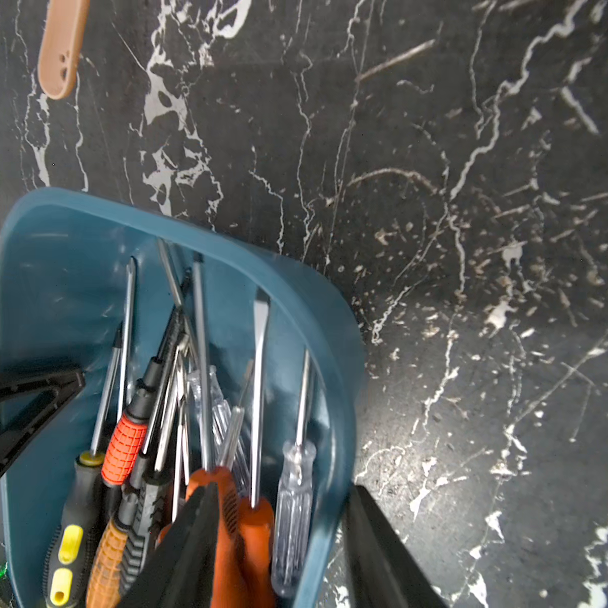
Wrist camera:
[request] If the dark teal storage box near (70, 237) were pushed directly toward the centre of the photo, which way would it move in the image, right or left? Answer in JSON.
[reply] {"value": "right"}
[request] Suppose the image is cut down the middle and the two halves trade places. Would the ribbed orange handle near (130, 431) then sit in the left-hand half? Answer in JSON.
[reply] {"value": "no"}
[request] In standard pixel coordinates, does the ribbed orange handle near (130, 431) have a smaller x-coordinate than the smooth orange handle near (256, 520)? Answer in JSON.
[reply] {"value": "yes"}
[request] Relative to the dark teal storage box near (70, 237), is the camera's pointing error a leftward one? Answer in JSON.
[reply] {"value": "no"}
